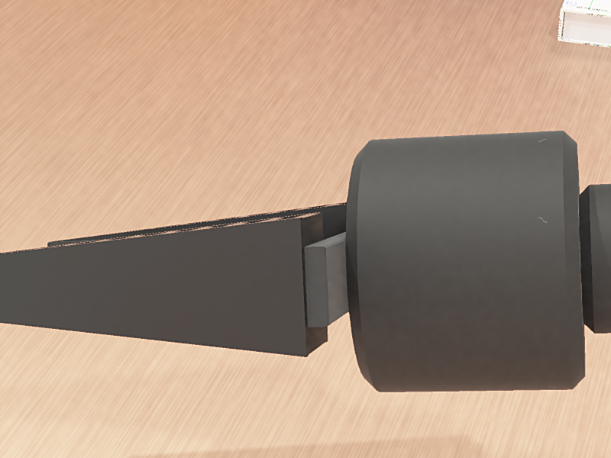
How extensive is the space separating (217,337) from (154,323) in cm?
1.9

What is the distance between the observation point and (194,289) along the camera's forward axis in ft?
1.281

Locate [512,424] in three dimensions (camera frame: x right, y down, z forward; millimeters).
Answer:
(75, 71, 537)

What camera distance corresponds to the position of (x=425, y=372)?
1.353ft

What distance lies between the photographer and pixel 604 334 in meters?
0.582

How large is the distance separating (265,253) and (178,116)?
36.0cm

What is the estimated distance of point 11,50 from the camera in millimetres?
793

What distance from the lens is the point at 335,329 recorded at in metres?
0.585

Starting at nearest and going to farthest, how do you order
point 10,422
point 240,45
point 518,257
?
point 518,257 → point 10,422 → point 240,45

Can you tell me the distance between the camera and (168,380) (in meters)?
0.558

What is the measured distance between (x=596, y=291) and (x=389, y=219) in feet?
0.198

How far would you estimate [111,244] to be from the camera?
1.315ft

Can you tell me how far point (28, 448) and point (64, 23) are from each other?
355 millimetres

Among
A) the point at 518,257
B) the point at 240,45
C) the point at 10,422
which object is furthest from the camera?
the point at 240,45

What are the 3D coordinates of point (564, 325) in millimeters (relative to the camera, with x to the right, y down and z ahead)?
(69, 26, 395)

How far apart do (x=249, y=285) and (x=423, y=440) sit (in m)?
0.169

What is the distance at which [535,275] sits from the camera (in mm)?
392

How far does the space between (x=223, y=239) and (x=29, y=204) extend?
0.295m

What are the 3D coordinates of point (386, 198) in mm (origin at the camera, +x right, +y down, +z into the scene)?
(22, -8, 405)

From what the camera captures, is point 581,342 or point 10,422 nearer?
point 581,342

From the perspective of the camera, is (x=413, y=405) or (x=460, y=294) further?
(x=413, y=405)

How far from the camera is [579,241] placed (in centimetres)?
39.5
